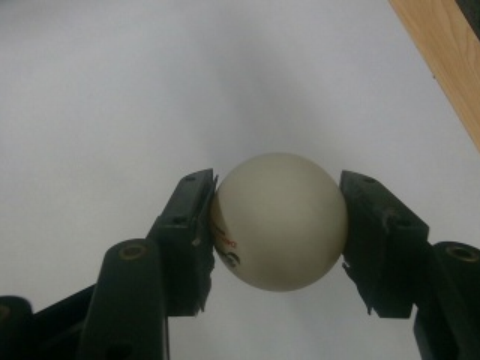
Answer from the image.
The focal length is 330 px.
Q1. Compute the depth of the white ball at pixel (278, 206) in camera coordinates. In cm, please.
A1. Looking through the camera, the white ball at pixel (278, 206) is about 8.5 centimeters away.

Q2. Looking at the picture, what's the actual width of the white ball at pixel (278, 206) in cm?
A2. The width of the white ball at pixel (278, 206) is 3.7 centimeters.

